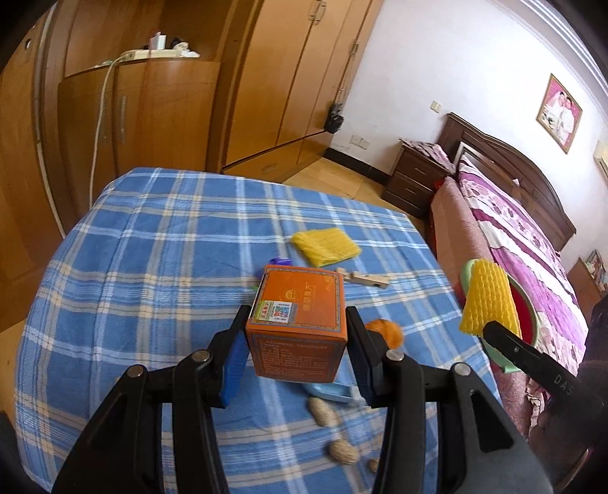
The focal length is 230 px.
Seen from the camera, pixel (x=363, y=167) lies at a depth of 212.3 cm.
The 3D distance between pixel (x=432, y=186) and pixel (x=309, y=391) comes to 192.3 cm.
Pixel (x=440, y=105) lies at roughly 148.5 cm from the camera.
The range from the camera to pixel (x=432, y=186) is 163.2 cm.
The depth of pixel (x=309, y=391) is 16.6 cm.
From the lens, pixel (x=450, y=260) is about 100.4 cm away.
